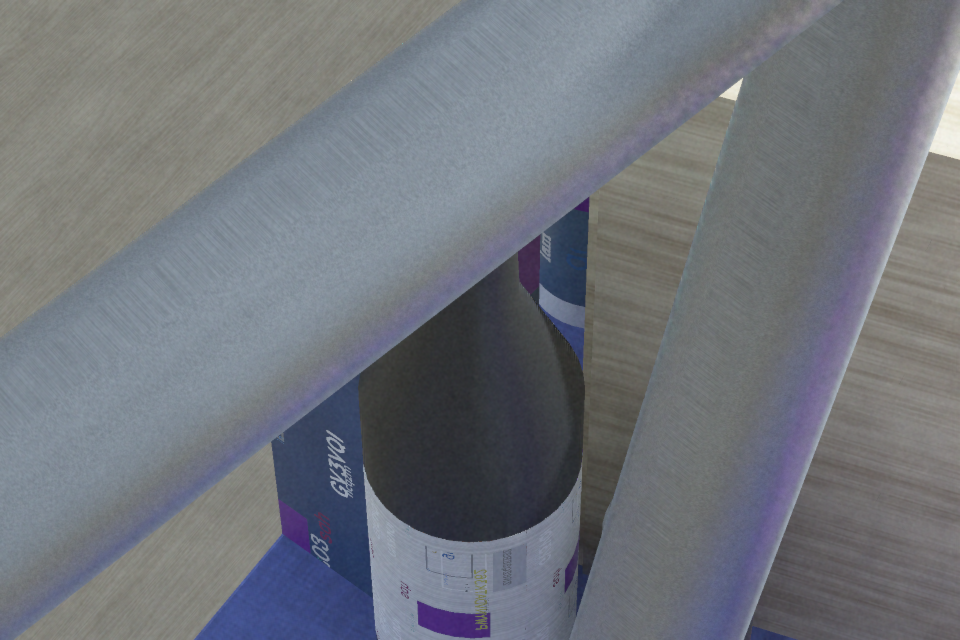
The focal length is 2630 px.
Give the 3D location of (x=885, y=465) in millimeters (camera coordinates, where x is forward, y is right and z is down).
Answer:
(927, 143, 51)

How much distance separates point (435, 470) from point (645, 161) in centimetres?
12.1

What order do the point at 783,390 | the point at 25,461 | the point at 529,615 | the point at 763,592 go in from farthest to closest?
the point at 763,592 → the point at 529,615 → the point at 783,390 → the point at 25,461

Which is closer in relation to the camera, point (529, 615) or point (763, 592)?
point (529, 615)

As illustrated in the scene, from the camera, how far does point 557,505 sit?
89.2 cm

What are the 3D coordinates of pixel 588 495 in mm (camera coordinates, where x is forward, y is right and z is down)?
(1010, 42, 67)

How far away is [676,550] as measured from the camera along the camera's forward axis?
28.02 inches

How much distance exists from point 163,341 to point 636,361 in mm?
456

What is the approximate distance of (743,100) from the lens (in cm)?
63.1

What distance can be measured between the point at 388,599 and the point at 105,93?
1456 mm

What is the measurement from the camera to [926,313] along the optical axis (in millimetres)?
856

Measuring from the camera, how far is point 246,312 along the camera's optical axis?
0.496 m

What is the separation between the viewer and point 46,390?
48.7 cm

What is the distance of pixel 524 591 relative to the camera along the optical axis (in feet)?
3.016

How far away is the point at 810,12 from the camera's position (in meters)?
0.547

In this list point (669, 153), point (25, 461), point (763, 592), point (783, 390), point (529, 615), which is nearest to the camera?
point (25, 461)

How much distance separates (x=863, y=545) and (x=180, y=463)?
516 mm

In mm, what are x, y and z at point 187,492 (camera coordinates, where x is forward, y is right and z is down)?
(503, -56, 33)

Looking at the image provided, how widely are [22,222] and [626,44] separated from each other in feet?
5.827

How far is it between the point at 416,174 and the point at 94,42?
1911 millimetres

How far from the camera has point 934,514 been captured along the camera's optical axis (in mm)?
939

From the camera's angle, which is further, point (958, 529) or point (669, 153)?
point (958, 529)
